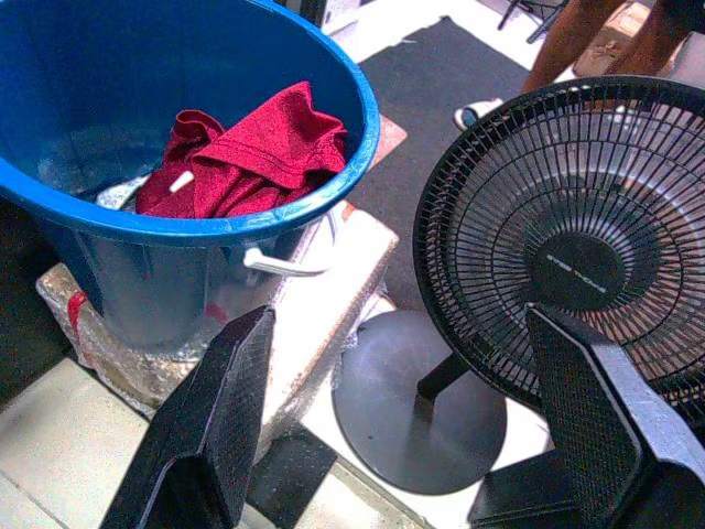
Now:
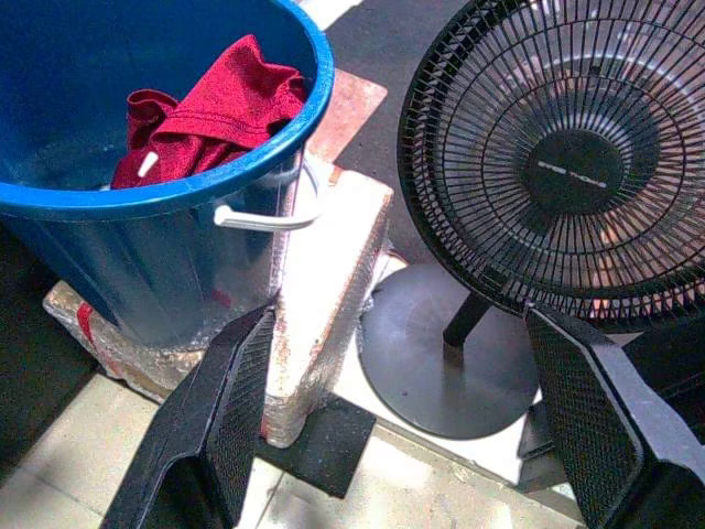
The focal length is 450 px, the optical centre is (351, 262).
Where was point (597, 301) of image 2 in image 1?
hidden
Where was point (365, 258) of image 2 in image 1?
[360, 299]
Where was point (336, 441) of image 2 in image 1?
[294, 472]
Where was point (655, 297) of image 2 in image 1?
hidden
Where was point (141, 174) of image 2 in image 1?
[173, 189]
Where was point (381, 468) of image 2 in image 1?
[332, 508]
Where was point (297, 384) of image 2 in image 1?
[273, 414]
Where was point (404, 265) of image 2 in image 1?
[393, 308]
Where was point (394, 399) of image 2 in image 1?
[359, 441]
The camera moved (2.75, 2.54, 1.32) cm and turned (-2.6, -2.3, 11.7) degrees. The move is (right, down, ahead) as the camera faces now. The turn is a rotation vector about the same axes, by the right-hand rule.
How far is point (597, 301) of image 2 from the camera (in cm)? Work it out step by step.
Same point in image 1: hidden, so can't triangulate
Estimated depth ~ 45.2 cm
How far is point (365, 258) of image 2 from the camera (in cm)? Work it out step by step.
Same point in image 1: (360, 299)
Lens distortion: small
With the camera's turn undone = (360, 299) rotated by (2.6, 2.3, -11.7) degrees = (383, 274)
Disparity in x = 383 - 365 = 18 px
Pixels from centre = 383 - 351 = 32 px
Depth = (focal length * move right - pixels from centre * move ahead) / disparity = (450 * 2.75 - 32 * 1.32) / 18 = (1237.5 - 42.24) / 18 = 1195.26 / 18 = 66.4 cm
